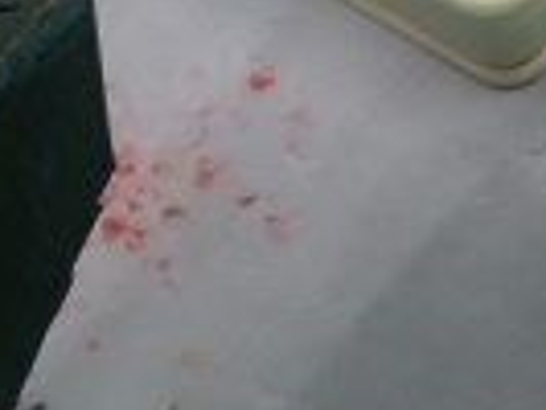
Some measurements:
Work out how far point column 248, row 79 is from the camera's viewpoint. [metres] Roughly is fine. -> Around 0.15 metres.
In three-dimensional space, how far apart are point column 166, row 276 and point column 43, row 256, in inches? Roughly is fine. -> It's about 2 inches.
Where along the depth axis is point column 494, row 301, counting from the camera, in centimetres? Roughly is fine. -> About 12 centimetres from the camera.
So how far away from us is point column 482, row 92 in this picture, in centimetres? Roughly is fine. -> Its depth is about 13 centimetres.
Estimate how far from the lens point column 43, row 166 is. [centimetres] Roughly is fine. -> It's 9 centimetres away.
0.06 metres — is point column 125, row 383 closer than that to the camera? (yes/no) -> No
